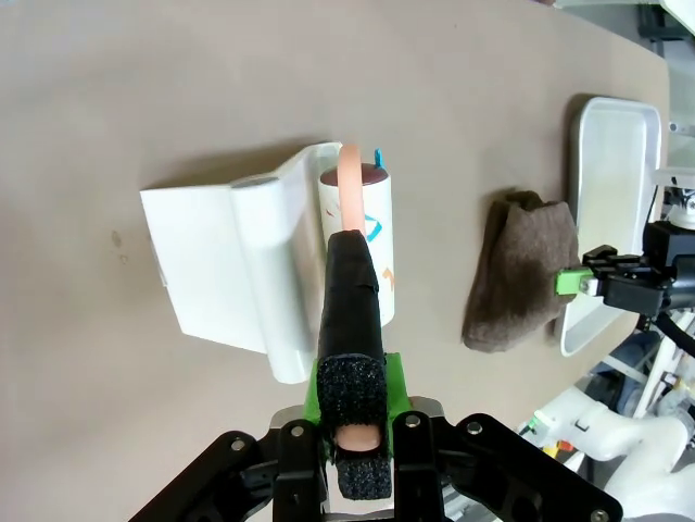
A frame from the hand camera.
Query: From the camera, how far is pixel (x=662, y=433), in centimetres?
Result: 62.8
Query: Distance from camera: which is greater, pixel (x=446, y=299) or pixel (x=640, y=203)?
Result: pixel (x=640, y=203)
Query: Would you say pixel (x=127, y=98) or pixel (x=108, y=465) is farther from the camera?
Result: pixel (x=108, y=465)
